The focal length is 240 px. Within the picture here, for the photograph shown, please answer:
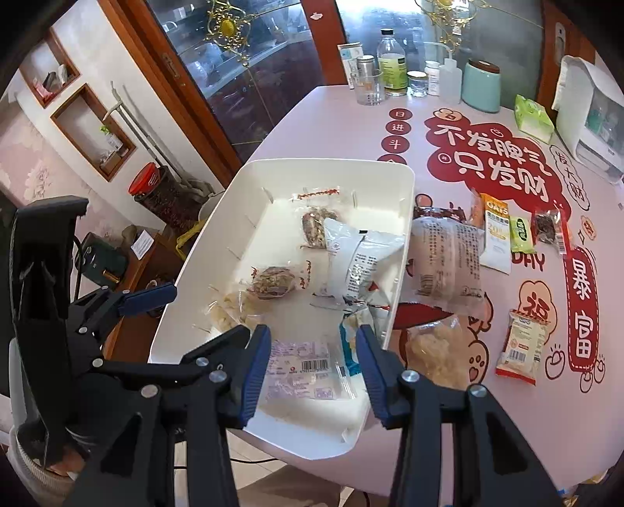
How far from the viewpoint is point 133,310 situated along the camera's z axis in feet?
0.49

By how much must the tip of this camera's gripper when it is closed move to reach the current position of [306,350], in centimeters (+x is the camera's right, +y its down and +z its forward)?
(-0.8, 4.8, 10.6)

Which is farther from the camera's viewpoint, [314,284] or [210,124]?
[210,124]

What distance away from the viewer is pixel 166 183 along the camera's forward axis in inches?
41.06

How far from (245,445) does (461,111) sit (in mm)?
1486

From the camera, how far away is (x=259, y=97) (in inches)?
30.33

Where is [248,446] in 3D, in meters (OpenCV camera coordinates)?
(-0.306, 0.838, 0.866)

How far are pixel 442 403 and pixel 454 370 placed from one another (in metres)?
0.18

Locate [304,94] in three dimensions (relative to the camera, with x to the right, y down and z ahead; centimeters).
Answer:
(-3.4, -64.7, 71.7)

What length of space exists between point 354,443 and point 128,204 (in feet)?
5.18

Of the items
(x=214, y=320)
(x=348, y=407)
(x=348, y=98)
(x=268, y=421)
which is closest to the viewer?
(x=268, y=421)

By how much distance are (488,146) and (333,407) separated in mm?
543

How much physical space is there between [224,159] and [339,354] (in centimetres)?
126.0

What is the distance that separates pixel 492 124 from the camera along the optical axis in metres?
0.37

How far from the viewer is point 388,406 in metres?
0.07

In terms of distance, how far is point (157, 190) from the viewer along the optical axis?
1.00m

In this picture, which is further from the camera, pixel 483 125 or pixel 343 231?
pixel 483 125

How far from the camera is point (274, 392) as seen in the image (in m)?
0.23

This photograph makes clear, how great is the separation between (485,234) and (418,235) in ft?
0.35

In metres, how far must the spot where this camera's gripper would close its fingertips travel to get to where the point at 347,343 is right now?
0.13

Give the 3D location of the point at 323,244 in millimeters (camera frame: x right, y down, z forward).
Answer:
(14, -32, 310)

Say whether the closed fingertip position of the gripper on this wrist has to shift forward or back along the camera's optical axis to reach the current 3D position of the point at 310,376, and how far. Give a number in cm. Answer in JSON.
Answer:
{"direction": "forward", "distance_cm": 9.7}

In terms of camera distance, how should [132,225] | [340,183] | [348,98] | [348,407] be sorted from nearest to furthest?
[348,407] < [340,183] < [348,98] < [132,225]

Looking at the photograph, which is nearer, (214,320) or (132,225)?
(214,320)

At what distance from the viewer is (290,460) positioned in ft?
0.70

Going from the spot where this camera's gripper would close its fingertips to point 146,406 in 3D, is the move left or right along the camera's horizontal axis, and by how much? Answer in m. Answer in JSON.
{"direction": "left", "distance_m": 0.055}

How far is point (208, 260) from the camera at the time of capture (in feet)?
0.97
